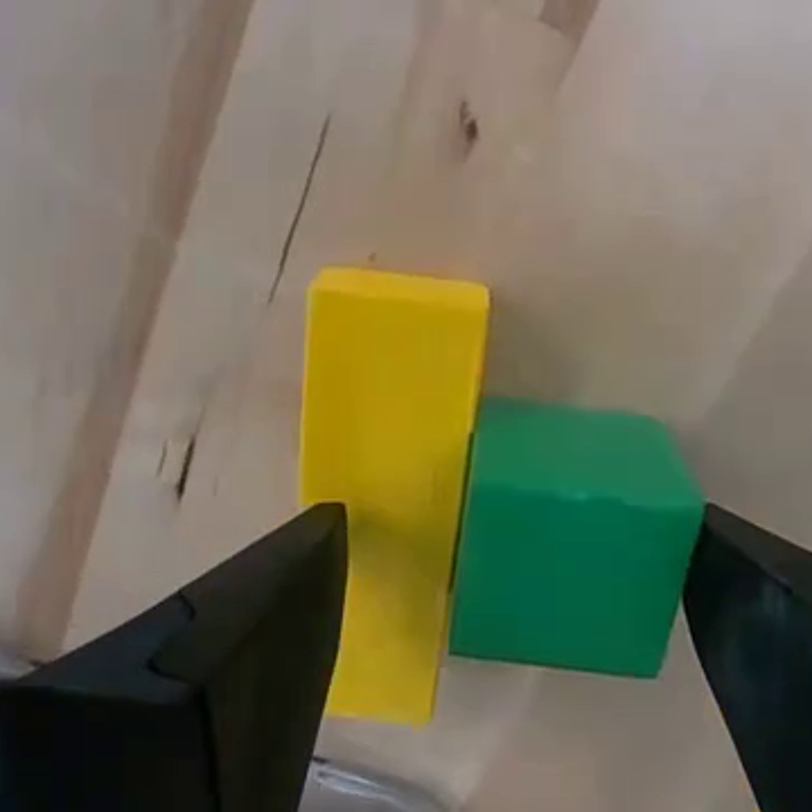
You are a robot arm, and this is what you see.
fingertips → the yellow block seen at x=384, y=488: 22 mm
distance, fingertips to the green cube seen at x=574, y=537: 15 mm
